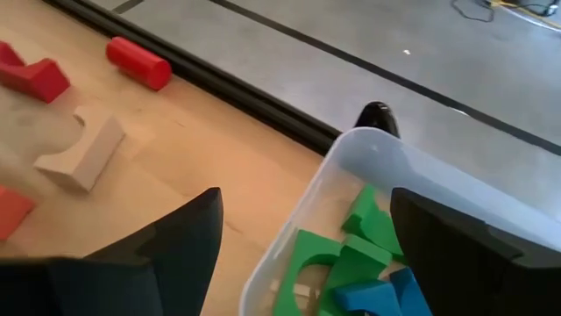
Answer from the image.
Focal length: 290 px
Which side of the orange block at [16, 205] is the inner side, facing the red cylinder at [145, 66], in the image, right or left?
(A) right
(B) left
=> A
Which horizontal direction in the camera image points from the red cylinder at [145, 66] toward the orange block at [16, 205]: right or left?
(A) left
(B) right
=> A
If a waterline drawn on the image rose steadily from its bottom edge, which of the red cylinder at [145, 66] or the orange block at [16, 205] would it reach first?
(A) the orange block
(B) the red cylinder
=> A
